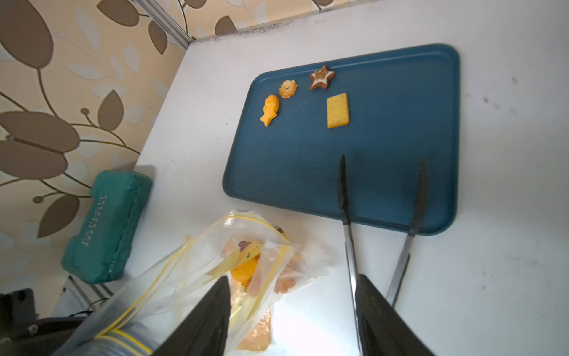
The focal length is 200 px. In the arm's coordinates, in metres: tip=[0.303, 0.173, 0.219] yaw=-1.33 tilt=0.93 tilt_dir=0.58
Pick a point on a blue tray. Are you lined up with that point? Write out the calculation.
Blue tray: pixel (402, 85)
Where the gripper would land if it went straight down: (352, 272)
Error right in the picture ≈ 0.104 m
Error up in the picture ≈ 0.251 m
Picture right, in the arm's axes = (cos(yaw), sin(yaw)) = (cos(-1.33), sin(-1.33)) = (0.238, -0.971)
Picture up, in the arm's axes = (-sin(yaw), cos(yaw)) = (0.971, 0.238)
Move = error right × picture right + error up × picture up = 0.104 × (0.238, -0.971) + 0.251 × (0.971, 0.238) = (0.268, -0.041) m
Target = tip + move = (0.303, 0.173) + (0.268, -0.041) = (0.571, 0.132) m
Length of the move = √(0.268² + (-0.041)²) = 0.271 m
Lined up (within 0.02 m)? 0.271 ≥ 0.02, so no
